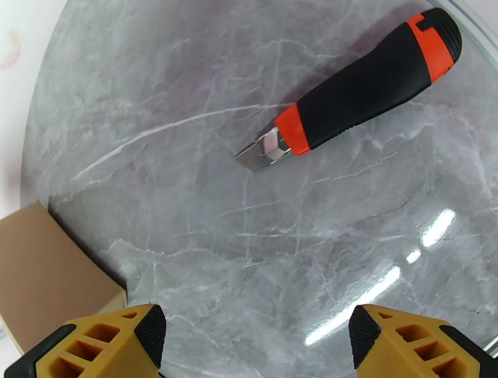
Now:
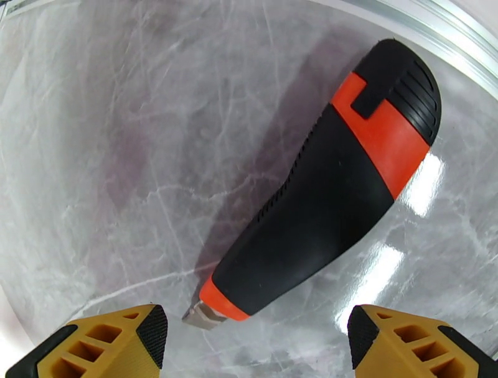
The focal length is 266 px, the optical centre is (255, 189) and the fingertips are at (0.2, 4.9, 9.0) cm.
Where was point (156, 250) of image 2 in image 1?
[253, 82]
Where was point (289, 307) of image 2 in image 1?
[335, 165]
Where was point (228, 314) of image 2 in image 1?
[292, 142]
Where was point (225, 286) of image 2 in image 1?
[307, 107]
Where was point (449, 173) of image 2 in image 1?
[467, 106]
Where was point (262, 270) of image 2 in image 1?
[341, 98]
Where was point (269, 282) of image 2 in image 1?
[341, 112]
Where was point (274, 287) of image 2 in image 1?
[345, 119]
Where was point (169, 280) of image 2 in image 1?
[248, 110]
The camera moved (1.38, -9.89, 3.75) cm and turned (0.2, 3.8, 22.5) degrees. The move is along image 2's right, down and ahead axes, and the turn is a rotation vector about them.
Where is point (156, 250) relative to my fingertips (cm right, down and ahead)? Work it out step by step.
In image 1: (253, 82)
Lens distortion: too large to triangulate
Depth by eye ≈ 13.5 cm
Right of the camera ≈ -5.4 cm
Down from the camera ≈ 3.4 cm
From the fingertips = (right, down, depth) − fingertips = (-5.4, 3.4, 13.5) − (0.2, 4.9, 9.0) = (-5.6, -1.5, 4.5) cm
Between the fingers? no
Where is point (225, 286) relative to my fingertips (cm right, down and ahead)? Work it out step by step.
In image 1: (307, 107)
Lens distortion: small
With the camera's turn undone = (307, 107) rotated by (-0.2, -3.8, -22.5) degrees = (255, 98)
Parallax in y = 98 − 286 = -188 px
Pixels from centre = 98 − 189 = -91 px
Depth = (focal length × move down − pixels from centre × move ahead) ÷ parallax = (266 × (-9.89) − (-91) × 3.75) ÷ (-188) = (-2630.74 − (-341.25)) ÷ (-188) = -2289.49 ÷ (-188) = 12.2 cm
Right of the camera ≈ -1.5 cm
Down from the camera ≈ 4.7 cm
From the fingertips = (right, down, depth) − fingertips = (-1.5, 4.7, 12.2) − (0.2, 4.9, 9.0) = (-1.7, -0.2, 3.2) cm
Between the fingers? no
